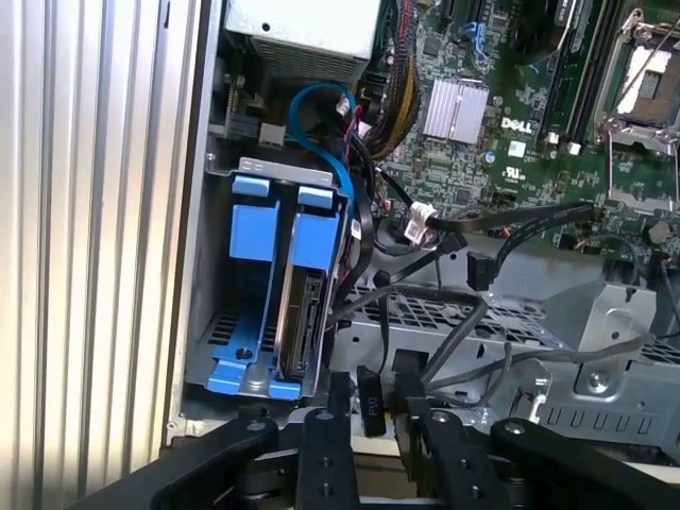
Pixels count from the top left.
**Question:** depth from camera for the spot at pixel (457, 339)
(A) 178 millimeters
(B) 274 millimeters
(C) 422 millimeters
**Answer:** (B) 274 millimeters

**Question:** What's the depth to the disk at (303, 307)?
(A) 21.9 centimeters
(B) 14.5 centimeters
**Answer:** (A) 21.9 centimeters

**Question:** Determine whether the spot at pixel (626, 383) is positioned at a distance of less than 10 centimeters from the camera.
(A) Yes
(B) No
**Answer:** (B) No

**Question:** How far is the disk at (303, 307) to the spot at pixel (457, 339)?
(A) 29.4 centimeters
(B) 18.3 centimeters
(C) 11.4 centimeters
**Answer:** (C) 11.4 centimeters

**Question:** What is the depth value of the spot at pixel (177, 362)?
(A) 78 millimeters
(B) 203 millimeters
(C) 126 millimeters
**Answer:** (B) 203 millimeters

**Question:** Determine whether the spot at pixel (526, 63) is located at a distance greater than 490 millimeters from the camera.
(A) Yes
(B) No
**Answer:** (B) No

